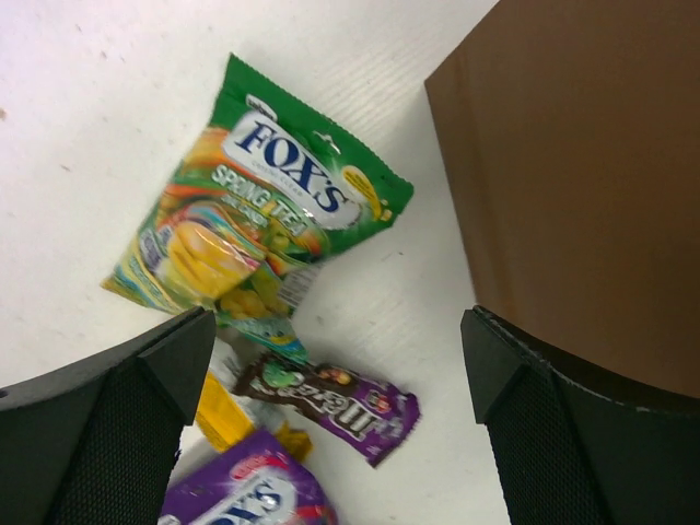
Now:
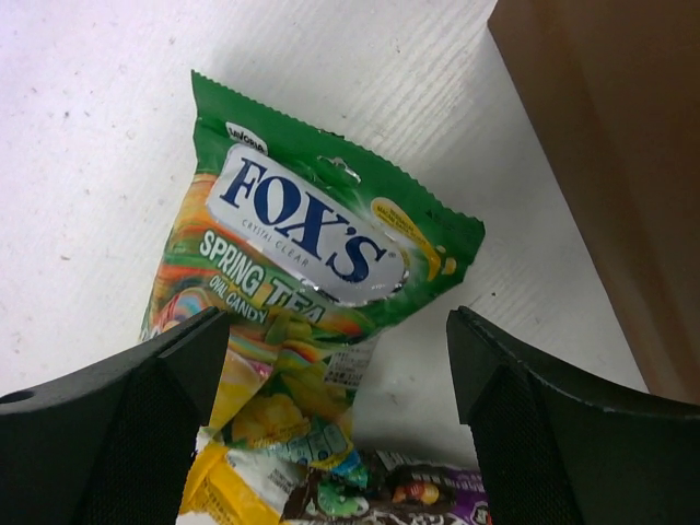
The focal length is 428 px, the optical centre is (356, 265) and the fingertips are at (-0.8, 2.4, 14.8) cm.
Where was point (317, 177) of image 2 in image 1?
[308, 145]
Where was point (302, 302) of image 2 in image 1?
[294, 218]
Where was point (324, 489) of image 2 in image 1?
[270, 366]
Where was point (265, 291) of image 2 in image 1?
[271, 205]
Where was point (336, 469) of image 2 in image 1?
[286, 346]
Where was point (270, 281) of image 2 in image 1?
[275, 200]
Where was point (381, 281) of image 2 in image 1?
[345, 216]
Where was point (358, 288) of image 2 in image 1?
[331, 216]
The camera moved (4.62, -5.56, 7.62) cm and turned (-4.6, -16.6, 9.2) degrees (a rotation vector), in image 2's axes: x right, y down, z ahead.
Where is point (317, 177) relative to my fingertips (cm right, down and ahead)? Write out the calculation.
Match in image 1: (308, 145)
Lens distortion: small
With the camera's turn undone = (308, 145) rotated by (4.6, 16.6, -9.2) degrees = (411, 106)
Disparity in x = 411 - 317 = 94 px
Pixels from centre = 411 - 356 = 55 px
Depth = (focal length * move right - pixels from centre * move ahead) / disparity = (428 * 4.62 - 55 * 7.62) / 94 = (1977.36 - 419.1) / 94 = 1558.26 / 94 = 16.6 cm
Right of the camera = (x - centre x) * depth / focal length = (317 - 356) * 16.6 / 428 = -1.5 cm
Down from the camera = (y - centre y) * depth / focal length = (177 - 265) * 16.6 / 428 = -3.4 cm
Offset = (right, down, depth) - fingertips = (-1.5, -3.4, 16.6) - (-0.8, 2.4, 14.8) = (-0.7, -5.8, 1.8) cm
Between the fingers? no
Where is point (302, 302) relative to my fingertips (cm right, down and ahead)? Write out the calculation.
Match in image 1: (294, 218)
Lens distortion: small
With the camera's turn undone = (294, 218) rotated by (4.6, 16.6, -9.2) degrees = (409, 184)
Disparity in y = 184 - 302 = -118 px
Pixels from centre = 184 - 265 = -81 px
Depth = (focal length * move down - pixels from centre * move ahead) / disparity = (428 * (-5.56) - (-81) * 7.62) / (-118) = (-2379.68 - (-617.22)) / (-118) = -1762.46 / (-118) = 14.9 cm
Right of the camera = (x - centre x) * depth / focal length = (302 - 356) * 14.9 / 428 = -1.9 cm
Down from the camera = (y - centre y) * depth / focal length = (302 - 265) * 14.9 / 428 = 1.3 cm
Offset = (right, down, depth) - fingertips = (-1.9, 1.3, 14.9) - (-0.8, 2.4, 14.8) = (-1.1, -1.1, 0.1) cm
Between the fingers? maybe
